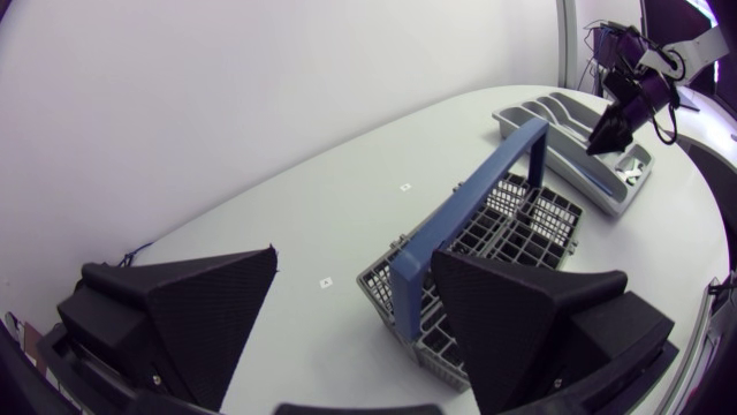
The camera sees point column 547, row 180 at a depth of 399mm.
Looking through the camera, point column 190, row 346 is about 48mm away.
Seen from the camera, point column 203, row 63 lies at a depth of 464mm.
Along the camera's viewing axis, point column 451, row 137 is 587mm out.
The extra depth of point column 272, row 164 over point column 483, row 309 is 600mm.
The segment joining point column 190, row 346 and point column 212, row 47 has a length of 608mm.
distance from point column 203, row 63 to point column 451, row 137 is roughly 606mm
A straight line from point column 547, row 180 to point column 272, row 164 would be 643mm long.
